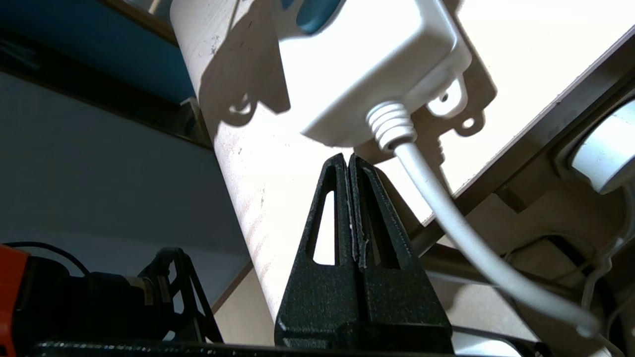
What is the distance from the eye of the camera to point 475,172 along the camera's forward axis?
0.111 metres

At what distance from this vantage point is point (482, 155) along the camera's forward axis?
110mm

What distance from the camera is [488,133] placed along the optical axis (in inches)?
4.37

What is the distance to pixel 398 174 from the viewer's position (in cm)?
12.2
